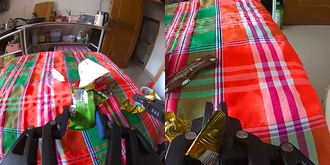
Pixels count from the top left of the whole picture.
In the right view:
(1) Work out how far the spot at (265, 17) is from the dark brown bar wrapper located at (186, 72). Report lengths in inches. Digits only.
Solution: 7.6
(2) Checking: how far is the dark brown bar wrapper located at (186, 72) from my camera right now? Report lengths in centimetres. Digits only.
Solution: 16.6
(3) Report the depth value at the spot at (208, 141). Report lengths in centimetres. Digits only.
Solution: 7.7
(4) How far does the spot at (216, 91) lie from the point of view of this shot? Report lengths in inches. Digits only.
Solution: 6.3
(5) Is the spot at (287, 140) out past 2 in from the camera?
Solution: Yep
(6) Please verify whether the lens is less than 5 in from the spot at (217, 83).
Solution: Nope
